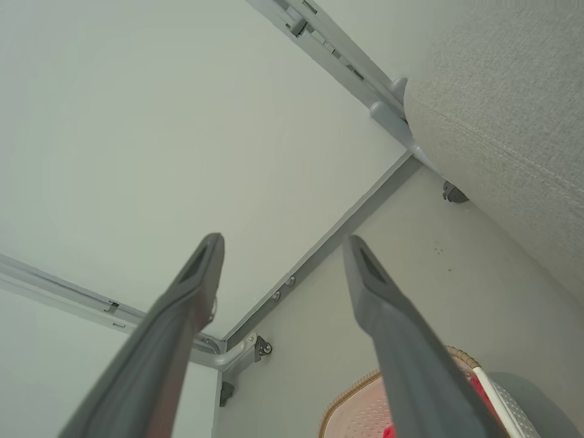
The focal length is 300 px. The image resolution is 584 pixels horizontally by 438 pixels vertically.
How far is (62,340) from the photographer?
747 mm

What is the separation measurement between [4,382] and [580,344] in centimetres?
107.8

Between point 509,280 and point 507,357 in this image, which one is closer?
point 507,357

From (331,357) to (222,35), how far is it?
783 millimetres

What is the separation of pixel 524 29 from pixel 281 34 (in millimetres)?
473

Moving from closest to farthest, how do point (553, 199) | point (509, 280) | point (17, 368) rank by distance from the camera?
point (553, 199) < point (509, 280) < point (17, 368)

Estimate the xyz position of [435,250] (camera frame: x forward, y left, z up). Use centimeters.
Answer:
(66.6, -30.9, -6.8)

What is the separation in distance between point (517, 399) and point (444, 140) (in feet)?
1.262

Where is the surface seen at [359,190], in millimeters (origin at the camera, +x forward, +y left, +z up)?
(837, -185, 78)

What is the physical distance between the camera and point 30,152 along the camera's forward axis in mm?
674

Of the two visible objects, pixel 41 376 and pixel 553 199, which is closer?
pixel 553 199

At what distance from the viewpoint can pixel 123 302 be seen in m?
0.965

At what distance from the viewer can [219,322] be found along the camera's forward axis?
1.062 m

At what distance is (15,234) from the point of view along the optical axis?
2.576 ft

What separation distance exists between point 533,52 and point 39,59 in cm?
83.2

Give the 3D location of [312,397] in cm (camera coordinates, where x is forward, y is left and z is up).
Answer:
(73.6, -5.1, -44.0)

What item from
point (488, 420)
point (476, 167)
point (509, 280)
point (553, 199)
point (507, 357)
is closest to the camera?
point (488, 420)

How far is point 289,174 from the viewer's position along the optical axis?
790 millimetres

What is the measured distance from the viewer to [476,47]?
32.2 cm

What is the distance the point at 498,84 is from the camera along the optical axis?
28.0 centimetres

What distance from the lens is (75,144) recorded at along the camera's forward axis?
2.231ft

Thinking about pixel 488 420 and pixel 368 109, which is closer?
pixel 488 420

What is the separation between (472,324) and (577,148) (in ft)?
1.365
